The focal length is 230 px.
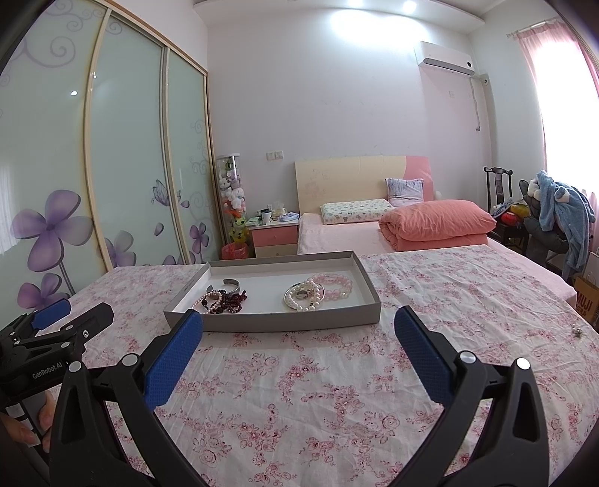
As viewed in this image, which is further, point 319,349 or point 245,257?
point 245,257

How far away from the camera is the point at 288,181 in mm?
2340

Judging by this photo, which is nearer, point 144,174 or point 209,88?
point 144,174

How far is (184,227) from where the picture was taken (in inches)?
66.94

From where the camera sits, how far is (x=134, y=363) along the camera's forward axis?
2.21 inches

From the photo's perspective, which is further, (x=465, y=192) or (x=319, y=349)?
(x=465, y=192)

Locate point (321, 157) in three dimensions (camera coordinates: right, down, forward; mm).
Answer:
(222, -879, 2253)

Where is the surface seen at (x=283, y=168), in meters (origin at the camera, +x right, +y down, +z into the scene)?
(-0.159, -0.770, 2.302)

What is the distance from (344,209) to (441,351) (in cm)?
201.9

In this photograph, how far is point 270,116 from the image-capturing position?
2130mm

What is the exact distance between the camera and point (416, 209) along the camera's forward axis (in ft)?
4.150

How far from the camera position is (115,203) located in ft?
3.162

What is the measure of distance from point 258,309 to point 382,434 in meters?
0.268

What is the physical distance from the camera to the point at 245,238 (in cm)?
229.3

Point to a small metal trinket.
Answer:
(577, 332)

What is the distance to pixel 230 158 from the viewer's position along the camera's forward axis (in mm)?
2127

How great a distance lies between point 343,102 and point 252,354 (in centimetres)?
245.7

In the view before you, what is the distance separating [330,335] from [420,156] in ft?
8.164
